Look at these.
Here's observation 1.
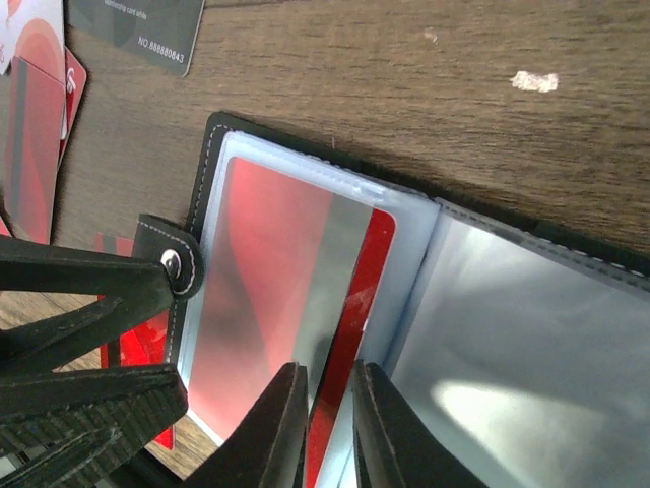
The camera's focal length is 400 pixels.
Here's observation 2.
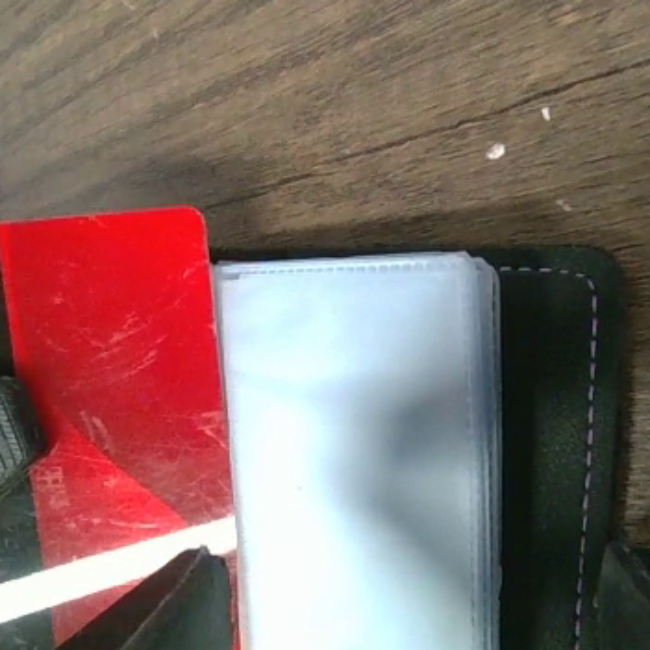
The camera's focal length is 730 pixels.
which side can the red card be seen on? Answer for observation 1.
left

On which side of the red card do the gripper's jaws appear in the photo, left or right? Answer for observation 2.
right

